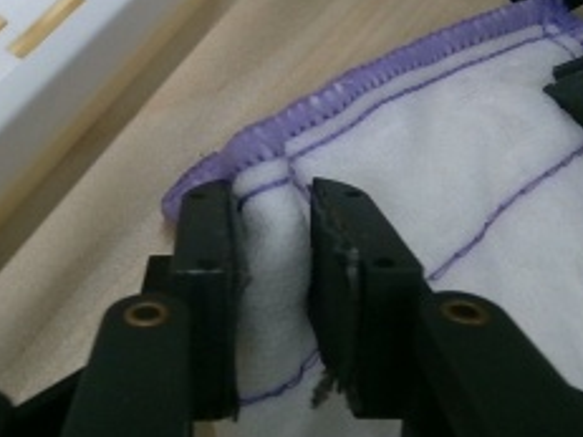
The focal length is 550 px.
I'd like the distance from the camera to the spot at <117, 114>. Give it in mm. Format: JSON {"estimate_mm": 119}
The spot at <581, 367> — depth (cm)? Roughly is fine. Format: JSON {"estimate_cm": 10}
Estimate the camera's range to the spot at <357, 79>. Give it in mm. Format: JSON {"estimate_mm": 107}
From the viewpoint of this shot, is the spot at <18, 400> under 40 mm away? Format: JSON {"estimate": false}
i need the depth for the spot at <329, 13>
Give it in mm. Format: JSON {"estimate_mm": 143}
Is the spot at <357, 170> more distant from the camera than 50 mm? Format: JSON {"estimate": true}
